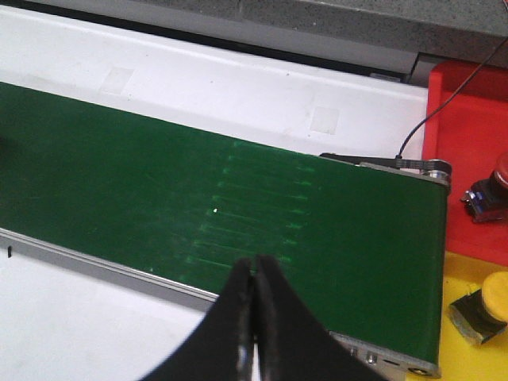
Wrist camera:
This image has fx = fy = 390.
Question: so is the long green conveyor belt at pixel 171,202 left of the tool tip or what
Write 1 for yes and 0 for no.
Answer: 1

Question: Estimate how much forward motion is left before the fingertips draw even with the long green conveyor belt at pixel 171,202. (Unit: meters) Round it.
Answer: 0.21m ahead.

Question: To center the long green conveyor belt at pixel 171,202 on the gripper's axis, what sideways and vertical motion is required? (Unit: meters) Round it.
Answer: The gripper should go 0.07m to the left and 0.06m down.

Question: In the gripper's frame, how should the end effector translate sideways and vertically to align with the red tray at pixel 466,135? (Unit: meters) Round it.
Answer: The sideways and vertical offset from the gripper's axis to the red tray at pixel 466,135 is 0.24m to the right and 0.04m down.

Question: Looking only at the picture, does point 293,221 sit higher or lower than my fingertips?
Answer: In the picture, point 293,221 appears higher than the fingertips.

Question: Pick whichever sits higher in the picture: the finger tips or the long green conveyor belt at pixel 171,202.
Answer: In the picture, the long green conveyor belt at pixel 171,202 appears higher than the finger tips.

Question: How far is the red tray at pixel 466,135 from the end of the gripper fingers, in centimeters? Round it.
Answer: Distance is 41cm.

